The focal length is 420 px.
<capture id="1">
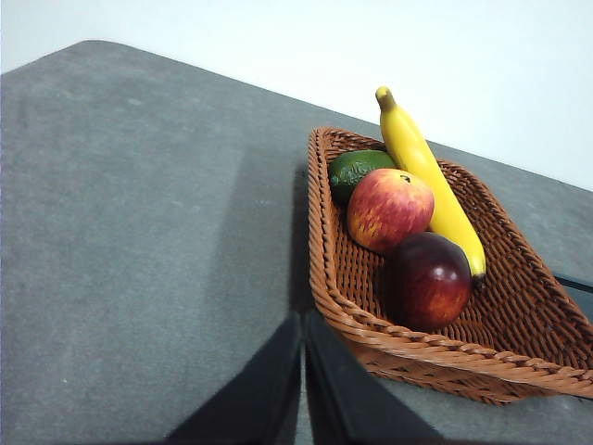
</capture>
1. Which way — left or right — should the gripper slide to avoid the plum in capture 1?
left
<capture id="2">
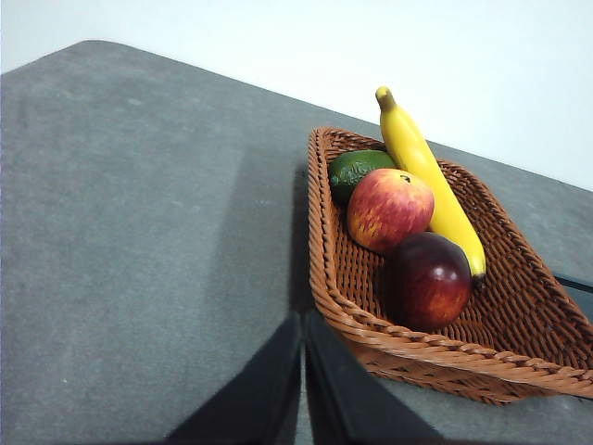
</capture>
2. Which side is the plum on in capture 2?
right
